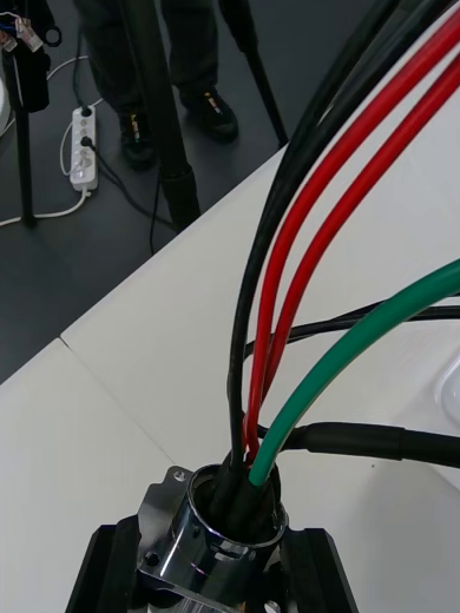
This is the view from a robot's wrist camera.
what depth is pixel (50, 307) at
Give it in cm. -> About 119.4cm from the camera.
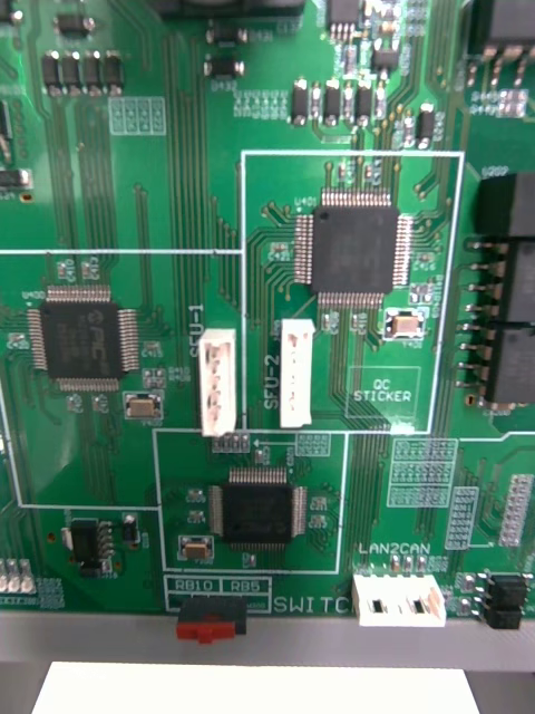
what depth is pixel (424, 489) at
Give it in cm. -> About 6.1cm from the camera.
